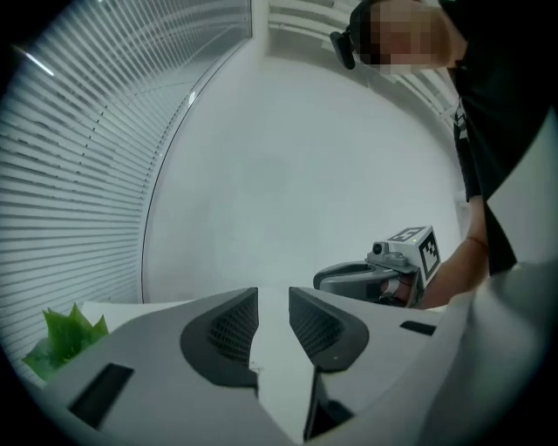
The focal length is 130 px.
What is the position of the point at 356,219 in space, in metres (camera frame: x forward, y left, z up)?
(0.758, -0.494, 0.019)

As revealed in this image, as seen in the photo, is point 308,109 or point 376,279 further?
point 308,109

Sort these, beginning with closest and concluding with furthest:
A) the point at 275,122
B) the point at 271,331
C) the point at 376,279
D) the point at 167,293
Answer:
the point at 376,279 < the point at 271,331 < the point at 167,293 < the point at 275,122

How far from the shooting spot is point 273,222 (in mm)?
726

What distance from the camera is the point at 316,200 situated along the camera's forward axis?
0.741 m

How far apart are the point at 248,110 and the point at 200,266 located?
1014 mm

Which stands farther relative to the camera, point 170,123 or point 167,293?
point 167,293

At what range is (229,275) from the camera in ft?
2.307

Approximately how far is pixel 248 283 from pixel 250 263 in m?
0.122

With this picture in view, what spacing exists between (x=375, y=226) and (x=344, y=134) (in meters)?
0.676

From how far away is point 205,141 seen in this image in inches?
23.31

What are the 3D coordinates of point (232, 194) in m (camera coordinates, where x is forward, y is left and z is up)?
(0.703, 0.253, 0.158)

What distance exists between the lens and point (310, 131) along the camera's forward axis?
74.7 centimetres

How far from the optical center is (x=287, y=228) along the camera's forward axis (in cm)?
72.9

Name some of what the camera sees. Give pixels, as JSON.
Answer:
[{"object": "plant", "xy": [65, 335]}]

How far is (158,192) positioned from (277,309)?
2.345ft

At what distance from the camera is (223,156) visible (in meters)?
0.682

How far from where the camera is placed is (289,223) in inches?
28.75
